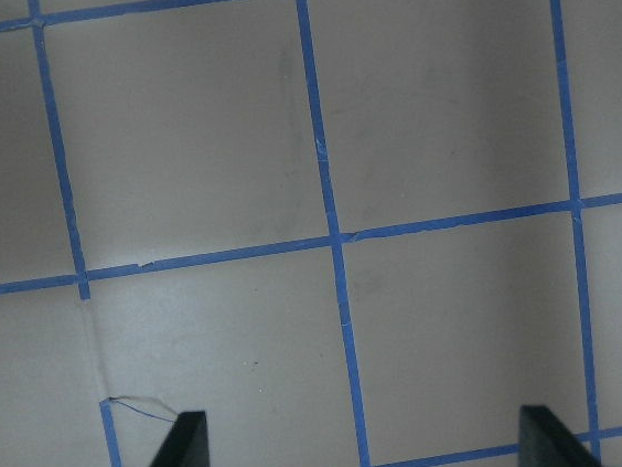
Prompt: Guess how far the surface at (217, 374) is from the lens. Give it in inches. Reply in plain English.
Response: I'd say 20.0 in.

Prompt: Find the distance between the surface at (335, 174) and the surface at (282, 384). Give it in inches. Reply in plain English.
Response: ~8.4 in

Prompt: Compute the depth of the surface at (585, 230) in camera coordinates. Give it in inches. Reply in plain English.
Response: Estimated at 19.6 in.

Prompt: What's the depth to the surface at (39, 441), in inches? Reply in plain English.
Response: About 20.1 in from the camera.

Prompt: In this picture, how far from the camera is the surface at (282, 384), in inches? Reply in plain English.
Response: Somewhere near 20.1 in.

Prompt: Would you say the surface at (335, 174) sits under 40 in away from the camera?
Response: yep

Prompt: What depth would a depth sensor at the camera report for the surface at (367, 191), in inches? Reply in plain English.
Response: 19.4 in from the camera.

